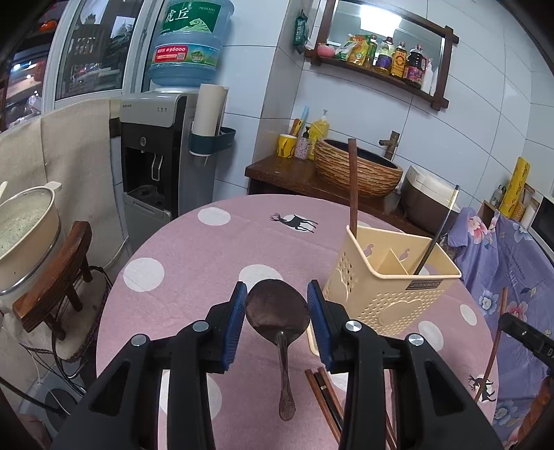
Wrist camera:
Let me know the depth of the spot at pixel x=305, y=151. Tell me briefly. About 0.958 meters from the camera.
Say the depth of the spot at pixel x=282, y=197. Tell me briefly. 0.577 meters or so.
Is the gap between the camera and the spot at pixel x=211, y=153 smaller than 1 meter? Reply YES or NO. YES.
What depth would a depth sensor at the camera report for the spot at pixel x=131, y=300? Tell me briefly. About 0.228 meters.
Need depth of the spot at pixel x=140, y=256 from the camera. Tell me briefly. Close to 0.295 meters.
